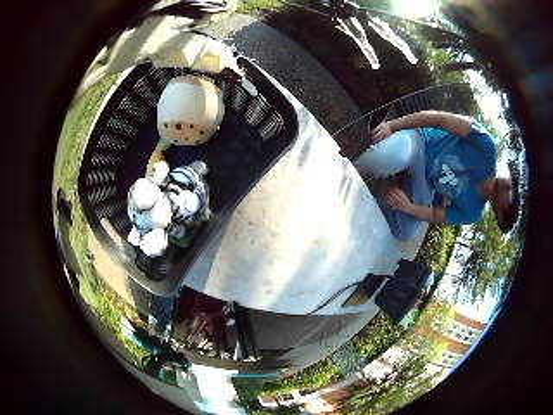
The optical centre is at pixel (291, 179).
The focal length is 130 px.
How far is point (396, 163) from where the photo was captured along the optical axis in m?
0.405

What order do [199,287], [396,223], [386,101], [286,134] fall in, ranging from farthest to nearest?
1. [386,101]
2. [396,223]
3. [199,287]
4. [286,134]

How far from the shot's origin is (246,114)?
0.750ft

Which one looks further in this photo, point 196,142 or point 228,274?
point 228,274

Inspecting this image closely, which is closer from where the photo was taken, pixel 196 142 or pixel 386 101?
pixel 196 142

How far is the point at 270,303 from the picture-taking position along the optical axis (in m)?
0.361

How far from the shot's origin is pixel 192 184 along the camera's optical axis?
0.174 meters

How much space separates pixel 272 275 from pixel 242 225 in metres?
0.186

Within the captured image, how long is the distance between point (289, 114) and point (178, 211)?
21.2 centimetres

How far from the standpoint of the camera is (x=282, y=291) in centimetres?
36.6

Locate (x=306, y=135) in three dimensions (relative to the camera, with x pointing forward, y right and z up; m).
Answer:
(0.327, 0.048, 0.148)

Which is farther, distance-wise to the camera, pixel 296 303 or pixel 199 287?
pixel 296 303

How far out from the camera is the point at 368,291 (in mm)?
610

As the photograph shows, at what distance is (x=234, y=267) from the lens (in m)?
0.295

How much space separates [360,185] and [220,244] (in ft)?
1.556

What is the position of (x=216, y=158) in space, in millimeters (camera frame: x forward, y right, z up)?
(243, -148, 69)

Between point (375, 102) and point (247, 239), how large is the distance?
146.5cm

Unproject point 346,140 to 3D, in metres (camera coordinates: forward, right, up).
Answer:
(1.017, 0.497, 0.436)

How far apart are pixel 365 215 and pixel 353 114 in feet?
3.326

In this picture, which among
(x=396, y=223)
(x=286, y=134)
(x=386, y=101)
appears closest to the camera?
(x=286, y=134)

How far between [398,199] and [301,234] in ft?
1.782

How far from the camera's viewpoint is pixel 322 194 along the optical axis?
1.204 ft

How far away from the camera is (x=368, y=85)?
82.9cm
